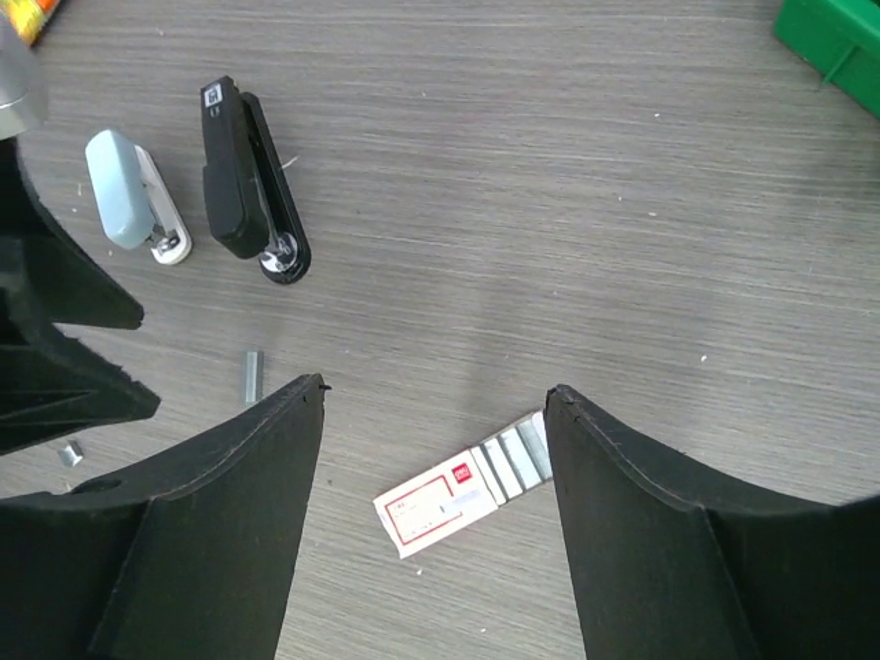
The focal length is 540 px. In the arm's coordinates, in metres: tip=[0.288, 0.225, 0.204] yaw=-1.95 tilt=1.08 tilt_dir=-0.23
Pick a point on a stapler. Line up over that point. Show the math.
Stapler: pixel (249, 200)
Where the gripper would land: (520, 413)
Error right in the picture ≈ -0.151 m
Error up in the picture ≈ 0.126 m
Picture right, in the arm's axes = (cos(yaw), sin(yaw)) = (cos(-1.95), sin(-1.95)) = (-0.370, -0.929)
Picture up, in the arm's axes = (-sin(yaw), cos(yaw)) = (0.929, -0.370)
Move = error right × picture right + error up × picture up = -0.151 × (-0.370, -0.929) + 0.126 × (0.929, -0.370) = (0.173, 0.094) m
New position = tip + move = (0.288, 0.225) + (0.173, 0.094) = (0.461, 0.319) m
Length of the move = √(0.173² + 0.094²) = 0.197 m
Lined up to begin with (within 0.02 m)? 0.197 ≥ 0.02, so no
